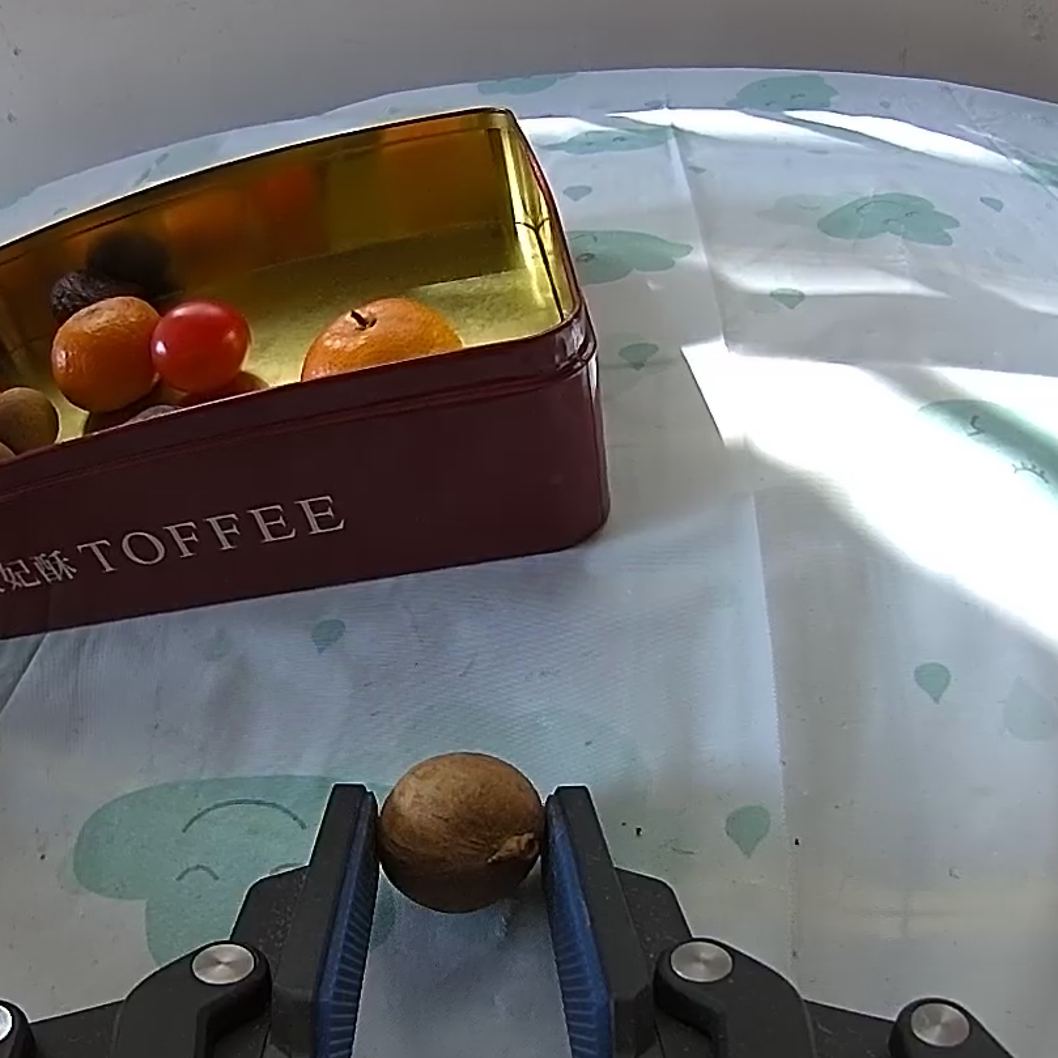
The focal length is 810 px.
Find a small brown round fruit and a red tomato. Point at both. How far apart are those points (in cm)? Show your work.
Small brown round fruit: pixel (458, 840), depth ≈ 10.8 cm
Red tomato: pixel (203, 339), depth ≈ 22.3 cm
Gap across the image ≈ 13.5 cm
Depth gap = 22.3 − 10.8 = 11.5 cm
Total distance = √(gap across the image² + depth gap²) = √(13.5² + 11.5²) = 17.7 cm
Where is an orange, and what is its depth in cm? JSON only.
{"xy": [102, 368], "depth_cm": 23.0}
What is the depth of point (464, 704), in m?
0.150
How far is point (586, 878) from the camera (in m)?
0.091
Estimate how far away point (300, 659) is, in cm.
16.4
